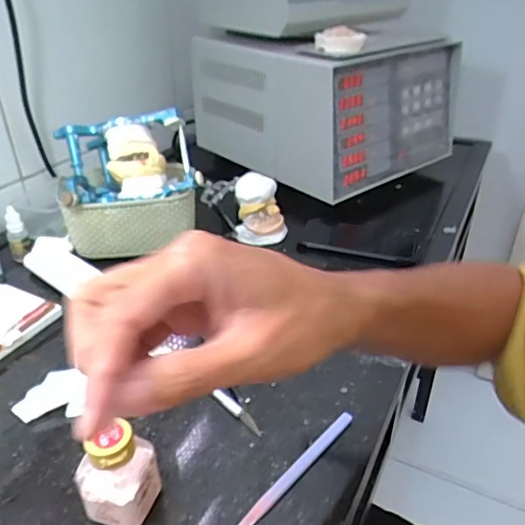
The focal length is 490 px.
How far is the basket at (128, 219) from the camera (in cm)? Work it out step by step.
Endpoints: (67, 233), (195, 218)
True size ≈ 16.5 cm
Size in pixels = √((195 - 67)² + (233 - 218)²) = 129 px
Distance = focal length · true size / size in pixels = 490 · 16.5 / 129 = 62.7 cm
